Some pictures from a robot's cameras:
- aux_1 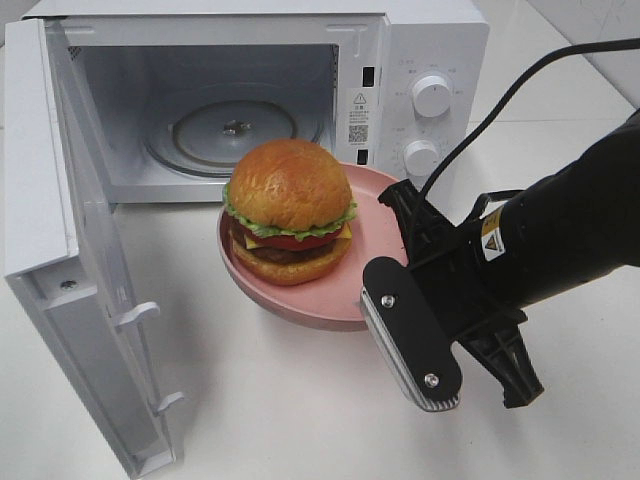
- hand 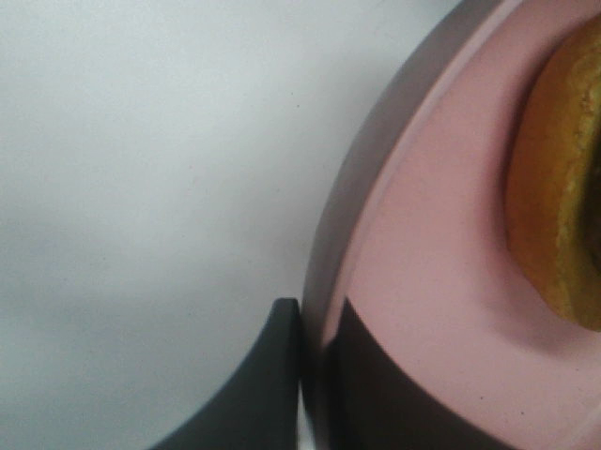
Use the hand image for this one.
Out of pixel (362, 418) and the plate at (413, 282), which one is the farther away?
The plate at (413, 282)
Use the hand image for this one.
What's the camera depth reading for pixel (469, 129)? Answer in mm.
116 mm
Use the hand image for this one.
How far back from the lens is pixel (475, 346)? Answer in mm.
135 mm
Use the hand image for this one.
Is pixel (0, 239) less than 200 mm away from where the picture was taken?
Yep
